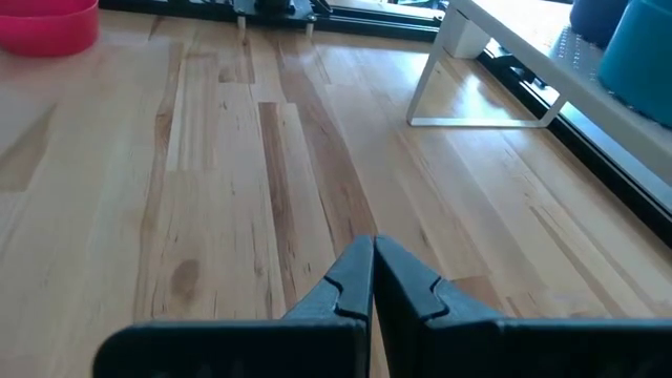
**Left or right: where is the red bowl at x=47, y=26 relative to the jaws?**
left

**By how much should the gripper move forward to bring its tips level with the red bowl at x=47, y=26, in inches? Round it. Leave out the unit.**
12

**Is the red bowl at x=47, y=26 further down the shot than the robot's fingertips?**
no

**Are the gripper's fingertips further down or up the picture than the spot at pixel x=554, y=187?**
down

